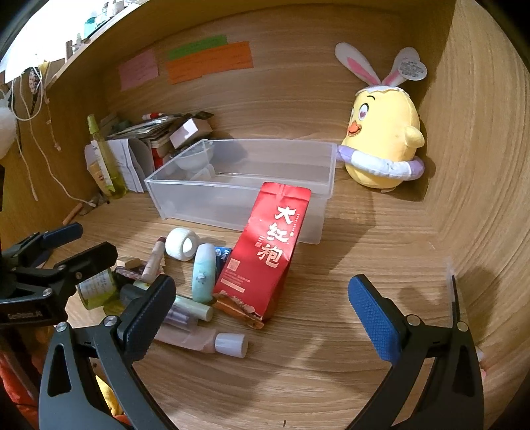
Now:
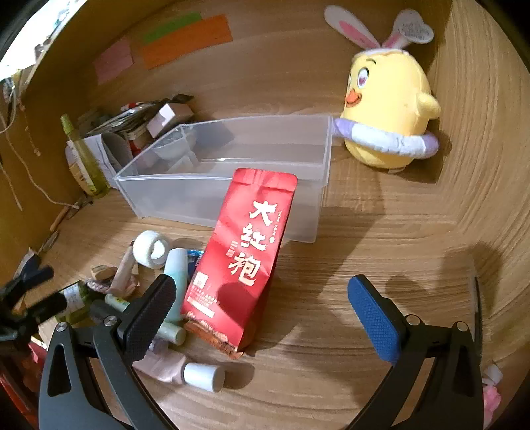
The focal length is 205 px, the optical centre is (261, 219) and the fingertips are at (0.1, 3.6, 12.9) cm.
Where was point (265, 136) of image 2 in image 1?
[277, 156]
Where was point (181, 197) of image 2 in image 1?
[205, 202]
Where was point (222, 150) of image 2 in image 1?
[237, 166]
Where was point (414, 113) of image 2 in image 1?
[403, 143]
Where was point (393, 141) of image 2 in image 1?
[384, 165]
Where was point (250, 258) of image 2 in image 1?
[274, 248]
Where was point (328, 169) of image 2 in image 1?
[332, 187]
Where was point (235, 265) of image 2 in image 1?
[263, 253]
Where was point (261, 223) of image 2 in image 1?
[284, 222]
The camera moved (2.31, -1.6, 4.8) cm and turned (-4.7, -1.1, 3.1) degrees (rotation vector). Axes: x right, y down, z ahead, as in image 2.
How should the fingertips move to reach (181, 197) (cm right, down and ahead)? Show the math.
In image 1: (205, 202)
Lens distortion: too large to triangulate
Depth by eye ≈ 20.2 cm
Right of the camera ≈ -8.3 cm
Down from the camera ≈ -2.4 cm
Offset = (right, down, depth) - fingertips = (-8.3, -2.4, 20.2) - (0.1, 3.6, 12.9) = (-8.4, -6.0, 7.3) cm
Between the fingers? no
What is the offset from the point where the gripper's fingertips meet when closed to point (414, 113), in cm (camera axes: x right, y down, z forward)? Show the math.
In image 1: (403, 143)
Lens distortion: too large to triangulate
Depth by eye ≈ 15.7 cm
Right of the camera ≈ 17.2 cm
Down from the camera ≈ -11.8 cm
Offset = (right, down, depth) - fingertips = (17.2, -11.8, 15.7) - (0.1, 3.6, 12.9) = (17.1, -15.4, 2.8) cm
Between the fingers? no
